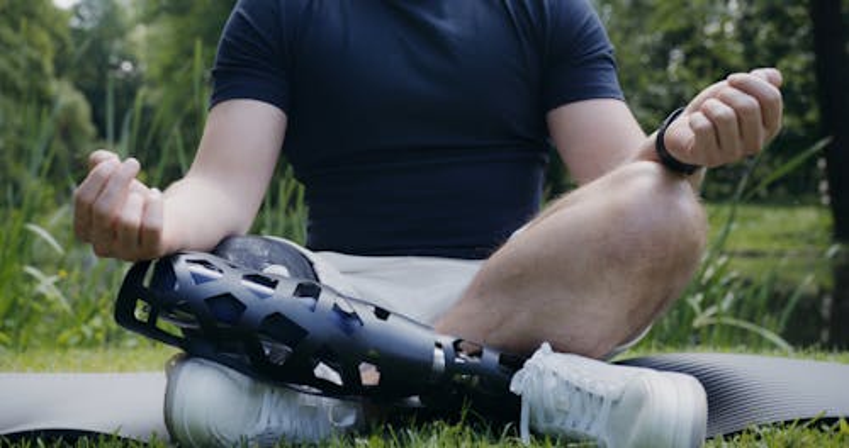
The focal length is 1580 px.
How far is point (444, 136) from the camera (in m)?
2.109
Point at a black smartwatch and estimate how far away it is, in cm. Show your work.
Position in the image: (666, 153)
Edge pixels: (666, 117), (680, 173)
Span in the image = √((680 − 666)² + (173 − 117)²) = 58 px
Actual span ≈ 6.3 cm
Distance = focal length × actual span ÷ span in the image = 1580 × 6.3 ÷ 58 = 171.6 cm
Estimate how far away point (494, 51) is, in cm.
215.3
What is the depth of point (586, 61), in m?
2.176
